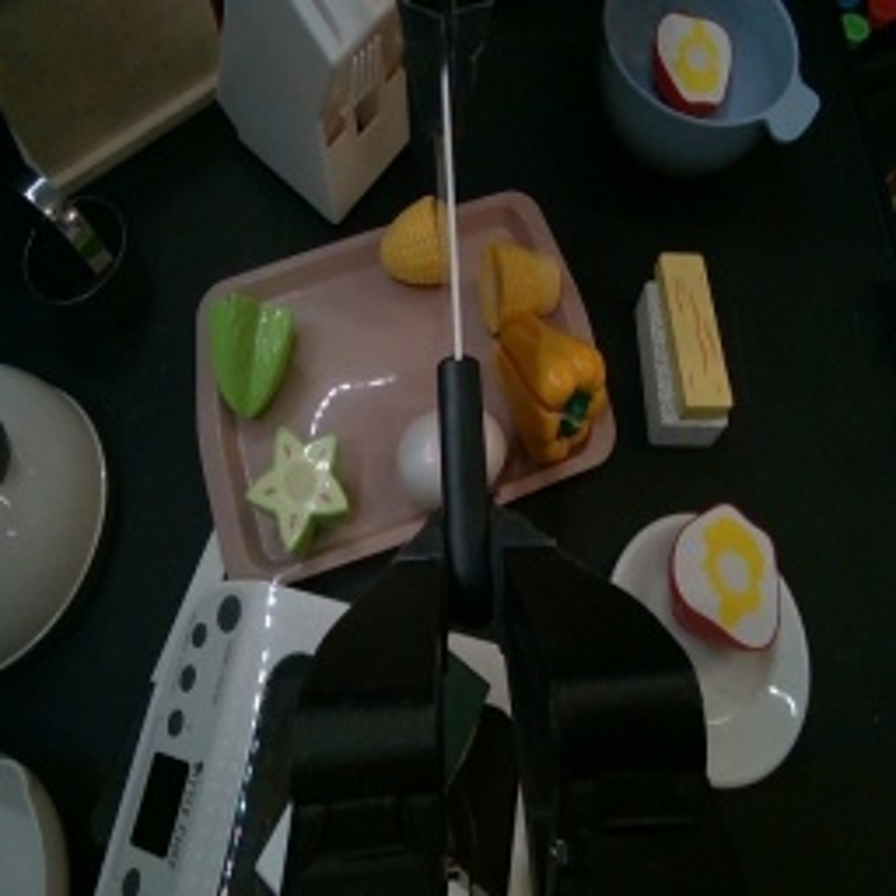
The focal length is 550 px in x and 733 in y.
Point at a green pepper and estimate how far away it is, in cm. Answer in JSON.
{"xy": [250, 351], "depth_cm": 26.5}
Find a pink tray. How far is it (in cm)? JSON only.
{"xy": [351, 281], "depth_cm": 29.7}
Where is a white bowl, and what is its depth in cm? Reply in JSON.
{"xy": [29, 526], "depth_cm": 22.7}
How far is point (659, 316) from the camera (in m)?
0.277
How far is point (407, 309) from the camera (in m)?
0.293
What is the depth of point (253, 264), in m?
0.300
